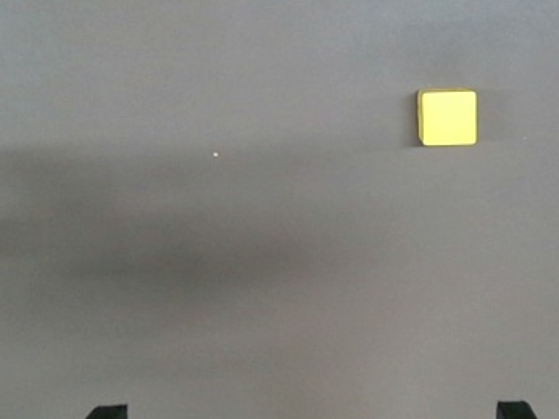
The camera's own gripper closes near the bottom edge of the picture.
> How far away is the yellow block @ (445, 108) from the hand's fingertips? Roughly is fine.
44 centimeters
